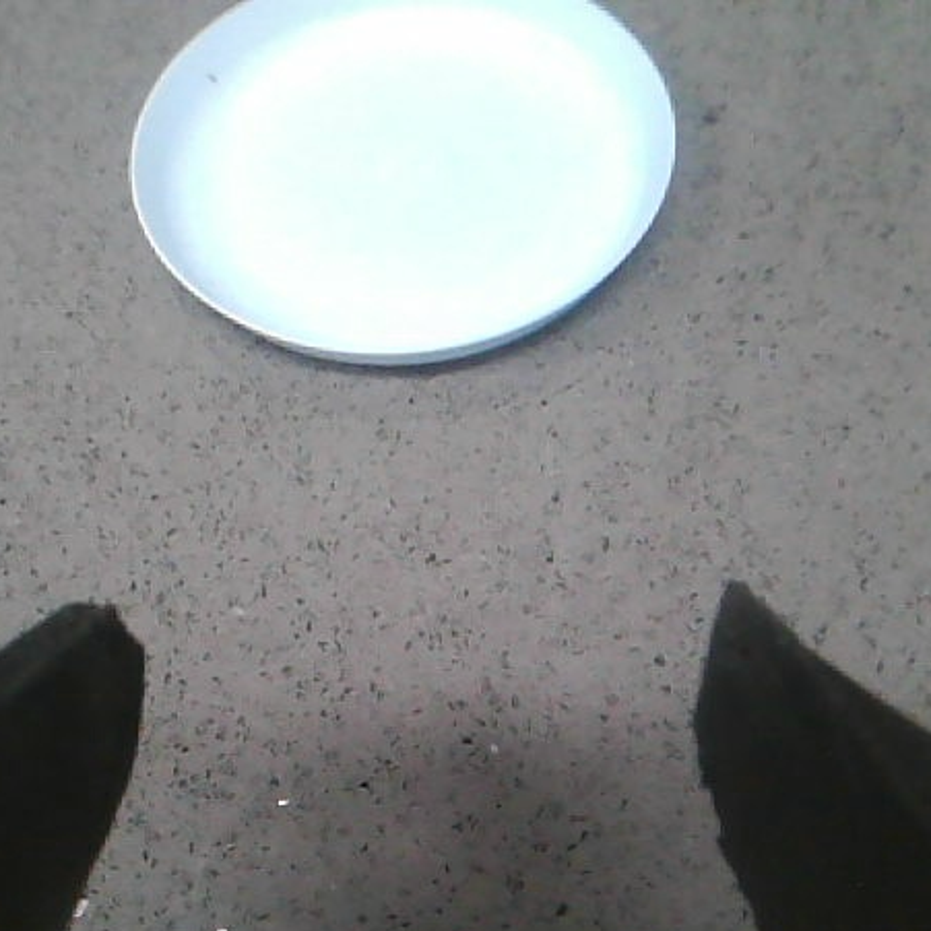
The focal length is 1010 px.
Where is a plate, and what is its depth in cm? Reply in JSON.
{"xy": [380, 180], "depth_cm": 35.9}
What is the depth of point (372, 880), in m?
0.25
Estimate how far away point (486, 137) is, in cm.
36.7
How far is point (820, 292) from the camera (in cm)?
32.3
